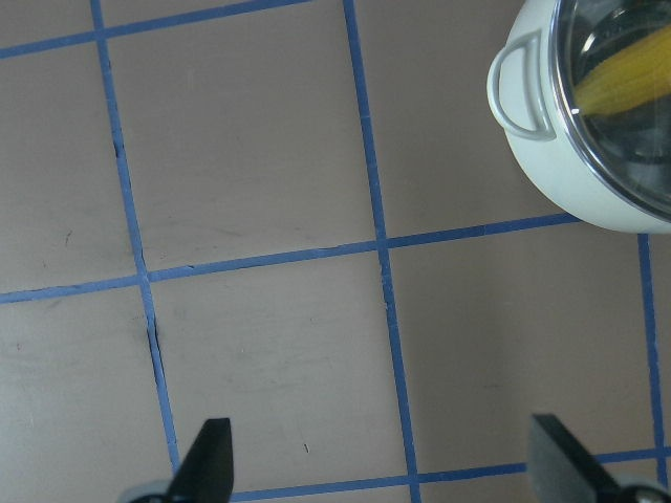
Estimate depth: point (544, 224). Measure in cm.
45.2 centimeters
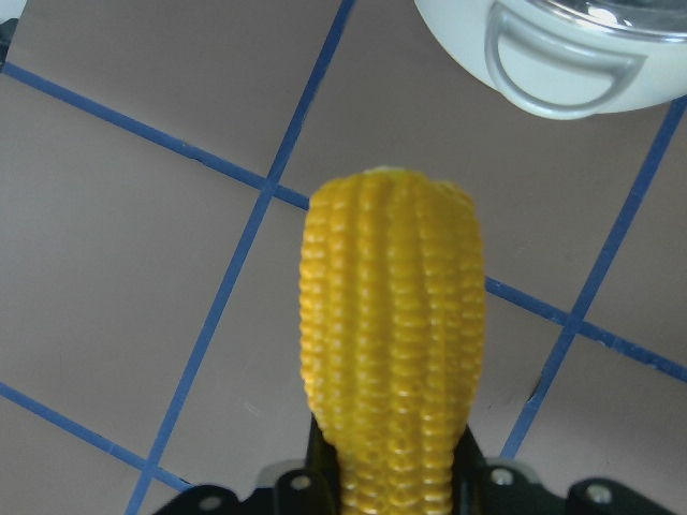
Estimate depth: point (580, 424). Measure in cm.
34.9 centimeters
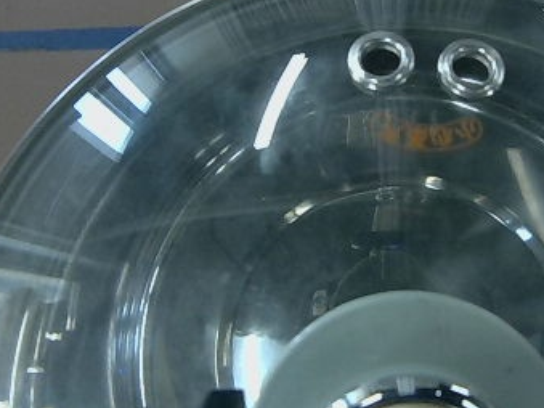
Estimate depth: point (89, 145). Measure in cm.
20.2 centimeters
